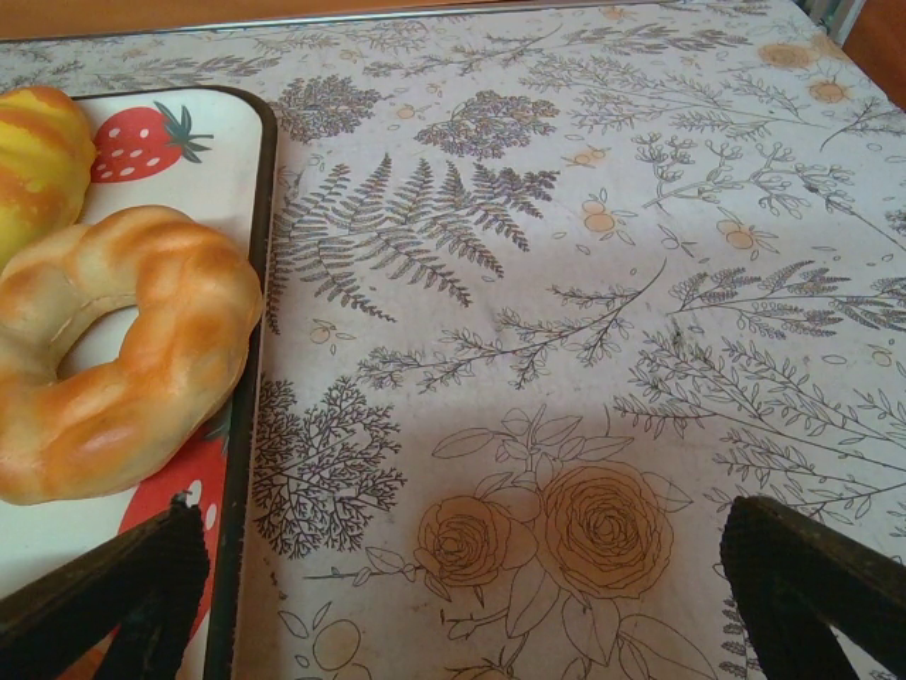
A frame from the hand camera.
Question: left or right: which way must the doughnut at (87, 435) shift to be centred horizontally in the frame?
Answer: Right.

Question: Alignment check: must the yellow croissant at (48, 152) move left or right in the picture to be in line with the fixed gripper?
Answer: Right.

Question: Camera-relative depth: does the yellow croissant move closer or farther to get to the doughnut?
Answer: Closer.

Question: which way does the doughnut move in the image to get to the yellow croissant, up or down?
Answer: Up.

